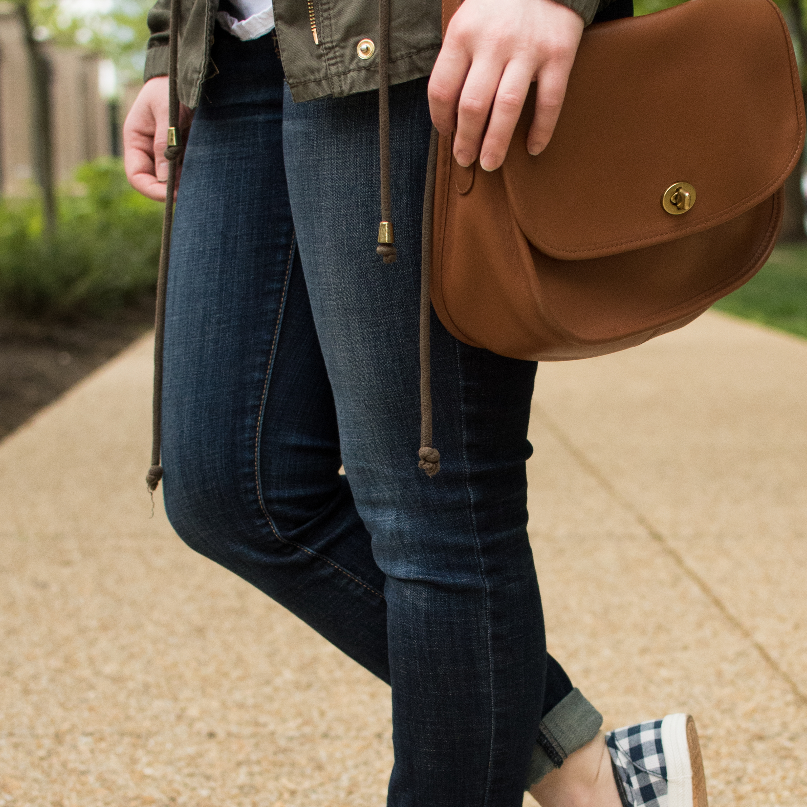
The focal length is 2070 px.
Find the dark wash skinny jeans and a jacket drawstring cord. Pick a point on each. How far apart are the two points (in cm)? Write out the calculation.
Dark wash skinny jeans: at (355, 402), depth ≈ 165.8 cm
Jacket drawstring cord: at (425, 318), depth ≈ 158.2 cm
Difference across the image ≈ 8.1 cm
Depth difference = 165.8 - 158.2 = 7.6 cm
Straight-line distance = sqrt(difference across the image^2 + depth difference^2) = sqrt(8.1^2 + 7.6^2) = 11.1 cm
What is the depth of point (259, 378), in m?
1.749
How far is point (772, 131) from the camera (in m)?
1.634
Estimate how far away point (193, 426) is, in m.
1.739
